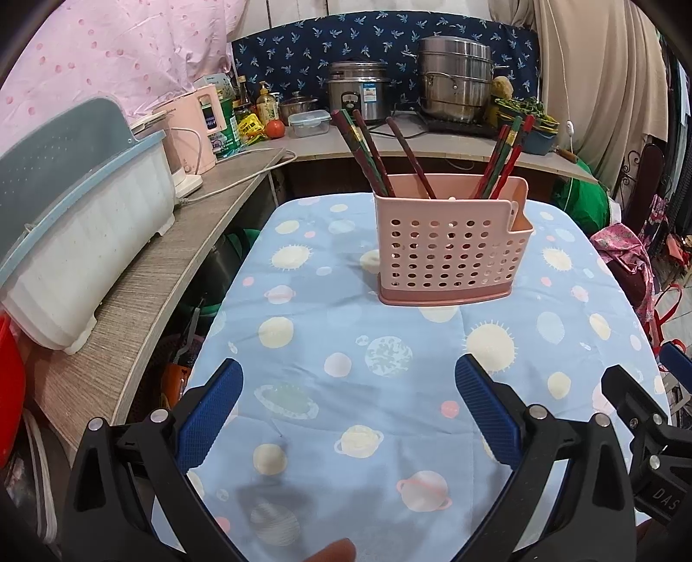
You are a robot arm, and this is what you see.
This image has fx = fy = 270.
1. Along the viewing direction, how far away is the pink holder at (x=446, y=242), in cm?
25.5 centimetres
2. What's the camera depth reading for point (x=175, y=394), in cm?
36.6 centimetres
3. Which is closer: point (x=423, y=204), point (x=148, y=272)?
point (x=423, y=204)
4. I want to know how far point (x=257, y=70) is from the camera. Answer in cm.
91.9 centimetres
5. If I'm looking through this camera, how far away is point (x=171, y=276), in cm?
31.3 centimetres
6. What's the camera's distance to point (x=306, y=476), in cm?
19.4 centimetres
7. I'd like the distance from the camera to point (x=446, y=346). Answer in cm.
27.6 centimetres
